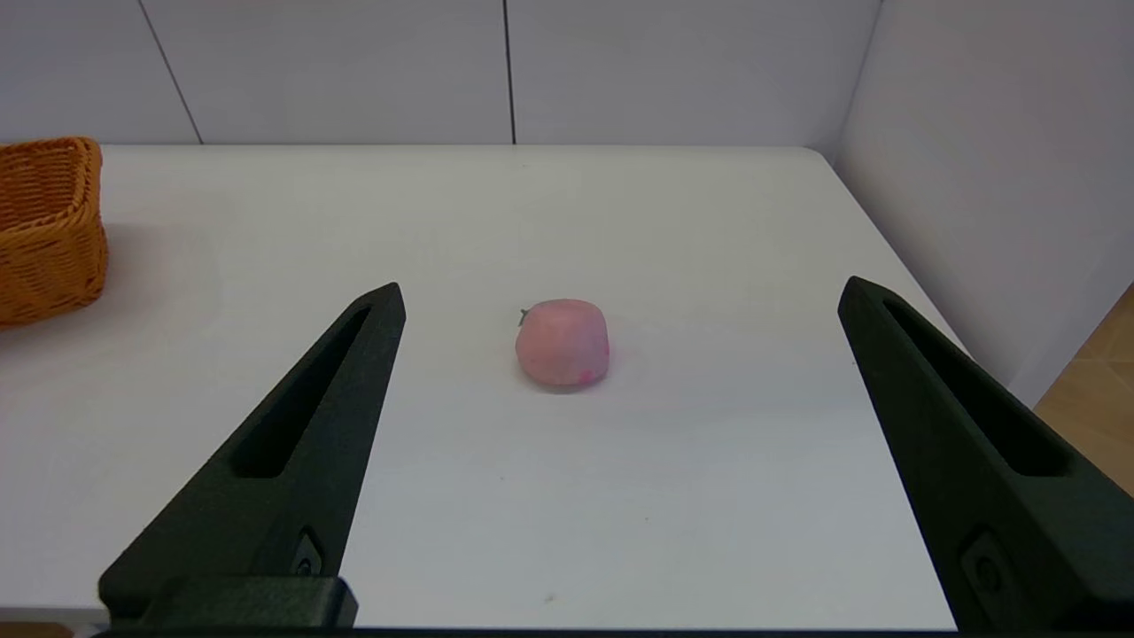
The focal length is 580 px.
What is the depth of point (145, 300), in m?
0.479
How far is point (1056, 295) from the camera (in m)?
0.379
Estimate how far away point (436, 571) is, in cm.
30.2
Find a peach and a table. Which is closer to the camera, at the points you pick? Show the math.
Peach: pixel (562, 343), depth ≈ 38.1 cm
Table: pixel (673, 497), depth ≈ 33.3 cm
Comparison: 33.3 < 38.1
Answer: table
